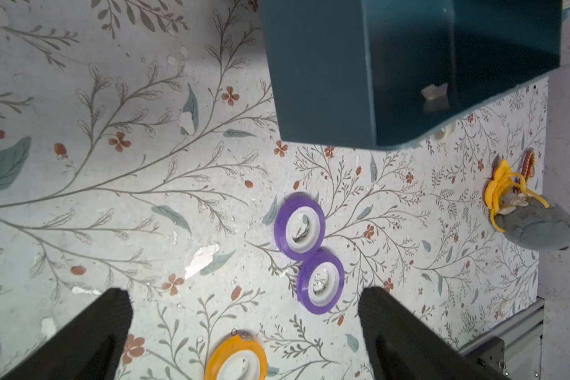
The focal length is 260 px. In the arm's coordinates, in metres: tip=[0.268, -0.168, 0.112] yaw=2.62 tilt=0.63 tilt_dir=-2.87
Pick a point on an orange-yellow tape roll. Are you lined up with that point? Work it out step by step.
Orange-yellow tape roll: at (235, 349)
Spot straight below the gripper: (185, 223)
Error right in the picture: about 0.039 m
Error up in the picture: about -0.103 m
Picture right, in the arm's axes = (cos(yaw), sin(yaw)) = (cos(2.62), sin(2.62)) = (-0.867, 0.498)
Picture up, in the arm's axes = (-sin(yaw), cos(yaw)) = (-0.498, -0.867)
Move = error right * picture right + error up * picture up = 0.039 * (-0.867, 0.498) + (-0.103) * (-0.498, -0.867) = (0.017, 0.109) m
New position = tip + move = (0.268, -0.168) + (0.017, 0.109) = (0.285, -0.059) m
Length of the move = sqrt(0.017^2 + 0.109^2) = 0.110 m
Lined up (within 0.02 m)? 0.110 >= 0.02, so no
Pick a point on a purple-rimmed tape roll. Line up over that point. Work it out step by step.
Purple-rimmed tape roll: at (319, 298)
Spot straight below the gripper: (185, 223)
Error right in the picture: about 0.126 m
Error up in the picture: about -0.085 m
Picture right, in the arm's axes = (cos(yaw), sin(yaw)) = (cos(2.62), sin(2.62)) = (-0.867, 0.498)
Picture up, in the arm's axes = (-sin(yaw), cos(yaw)) = (-0.498, -0.867)
Move = error right * picture right + error up * picture up = 0.126 * (-0.867, 0.498) + (-0.085) * (-0.498, -0.867) = (-0.067, 0.136) m
New position = tip + move = (0.268, -0.168) + (-0.067, 0.136) = (0.201, -0.032) m
Length of the move = sqrt((-0.067)^2 + 0.136^2) = 0.152 m
Lined up before the move (within 0.02 m)? 0.152 >= 0.02, so no
